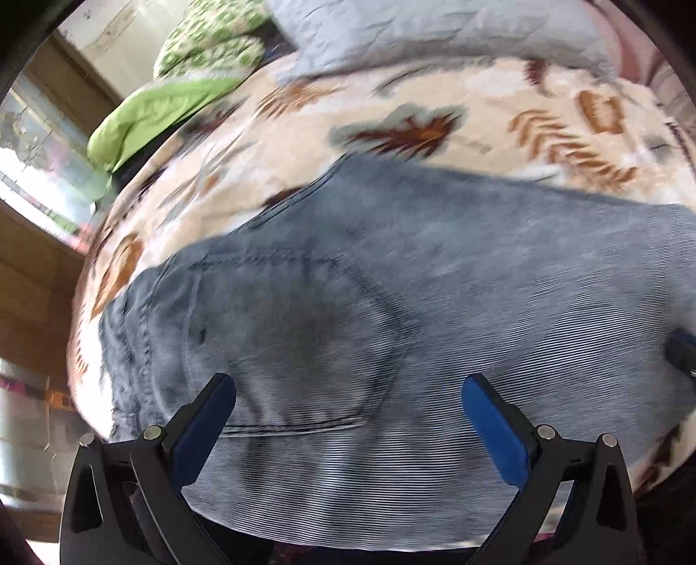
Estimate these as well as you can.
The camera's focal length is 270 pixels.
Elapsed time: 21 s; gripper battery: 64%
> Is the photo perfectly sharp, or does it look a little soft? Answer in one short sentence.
The photo looks a little soft and blurry in places.
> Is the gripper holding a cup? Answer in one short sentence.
No, there is no cup in the gripper.
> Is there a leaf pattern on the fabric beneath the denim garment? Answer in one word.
Yes
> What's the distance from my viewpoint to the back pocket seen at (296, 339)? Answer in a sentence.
The back pocket seen at (296, 339) appears at a camera distance of 142 millimetres.
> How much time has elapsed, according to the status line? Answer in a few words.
21 seconds
